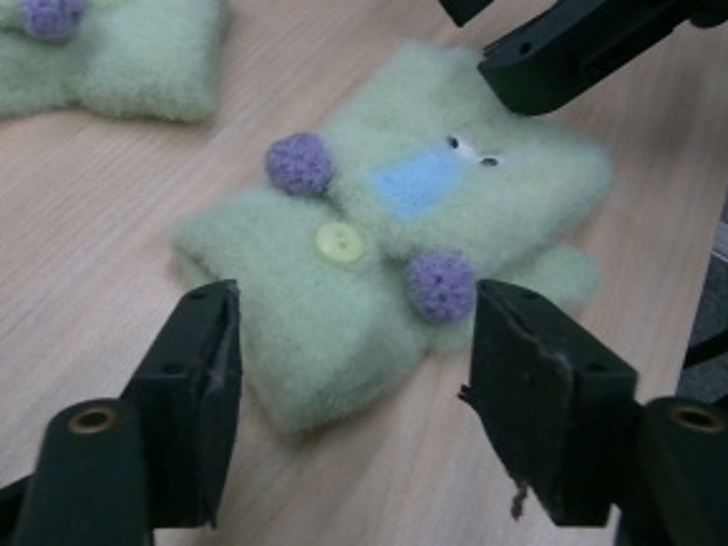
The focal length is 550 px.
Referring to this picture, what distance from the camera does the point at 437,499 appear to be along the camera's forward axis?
0.121m

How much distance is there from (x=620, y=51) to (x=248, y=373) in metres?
0.118

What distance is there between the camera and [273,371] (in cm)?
10.8

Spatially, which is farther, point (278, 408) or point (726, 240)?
point (726, 240)

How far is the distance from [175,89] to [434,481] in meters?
0.117

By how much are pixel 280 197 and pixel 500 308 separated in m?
0.065

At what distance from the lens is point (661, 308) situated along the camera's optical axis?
165 millimetres

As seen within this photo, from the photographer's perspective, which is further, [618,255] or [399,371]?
[618,255]

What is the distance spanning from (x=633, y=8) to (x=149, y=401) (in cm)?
13.6

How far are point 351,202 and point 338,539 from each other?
0.073 meters

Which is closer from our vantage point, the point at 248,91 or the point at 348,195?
the point at 348,195

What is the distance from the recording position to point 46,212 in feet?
0.423

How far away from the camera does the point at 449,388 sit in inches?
5.31

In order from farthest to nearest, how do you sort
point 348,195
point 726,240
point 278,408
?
1. point 726,240
2. point 348,195
3. point 278,408

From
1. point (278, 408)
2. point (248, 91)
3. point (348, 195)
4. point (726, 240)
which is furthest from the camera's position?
point (726, 240)

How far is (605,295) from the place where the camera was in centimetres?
16.2

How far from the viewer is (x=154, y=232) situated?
0.134 m

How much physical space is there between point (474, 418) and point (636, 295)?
6.7 cm

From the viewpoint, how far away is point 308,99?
17.1 centimetres

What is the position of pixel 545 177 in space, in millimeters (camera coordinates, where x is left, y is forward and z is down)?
(-45, 142, -24)

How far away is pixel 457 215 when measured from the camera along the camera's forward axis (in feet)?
0.425

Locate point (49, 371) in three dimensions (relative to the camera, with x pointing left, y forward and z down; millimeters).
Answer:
(68, 111, 21)

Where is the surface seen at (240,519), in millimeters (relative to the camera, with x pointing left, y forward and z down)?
(25, 108, 50)
